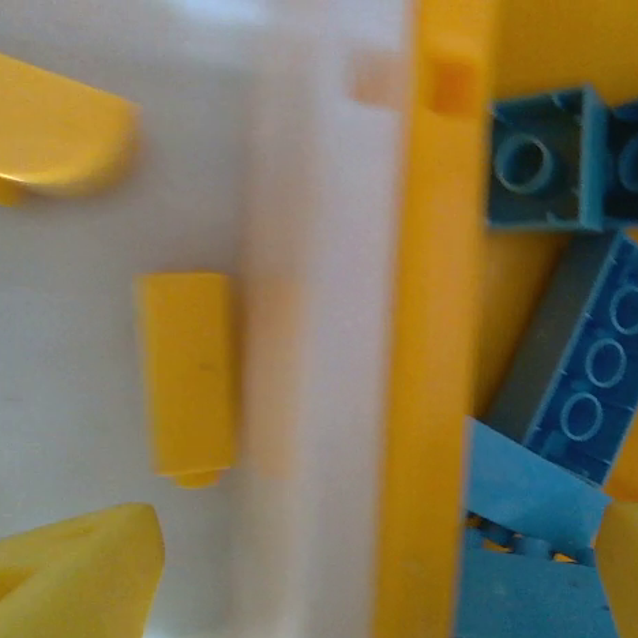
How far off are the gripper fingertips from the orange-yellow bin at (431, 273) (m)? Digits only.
0.048
